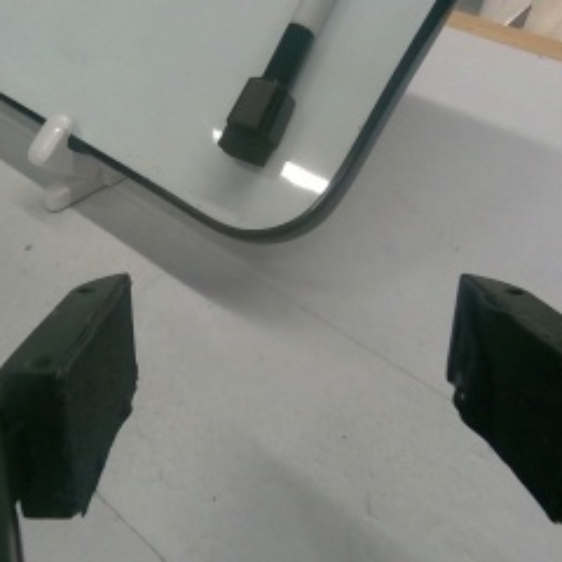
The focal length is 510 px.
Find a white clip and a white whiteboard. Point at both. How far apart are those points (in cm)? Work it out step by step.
White clip: pixel (52, 158), depth ≈ 20.0 cm
White whiteboard: pixel (136, 64), depth ≈ 19.5 cm
Difference in the image plane ≈ 4.9 cm
Depth difference = 20.0 − 19.5 = 0.5 cm
Total distance = √(difference in the image plane² + depth difference²) = √(4.9² + 0.5²) = 4.9 cm
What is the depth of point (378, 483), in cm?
14.7
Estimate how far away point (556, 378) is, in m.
0.072
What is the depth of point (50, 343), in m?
0.074
